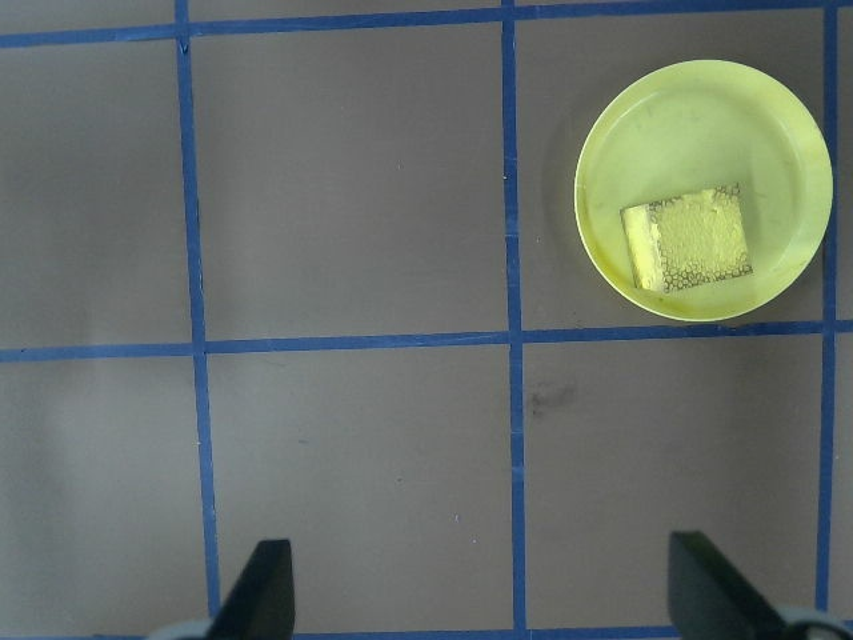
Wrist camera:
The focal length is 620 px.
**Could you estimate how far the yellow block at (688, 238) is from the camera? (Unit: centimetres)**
about 39.7cm

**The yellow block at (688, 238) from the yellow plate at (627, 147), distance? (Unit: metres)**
about 0.094m

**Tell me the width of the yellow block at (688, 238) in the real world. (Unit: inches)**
about 3.1in

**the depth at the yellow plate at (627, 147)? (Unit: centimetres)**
about 45.2cm

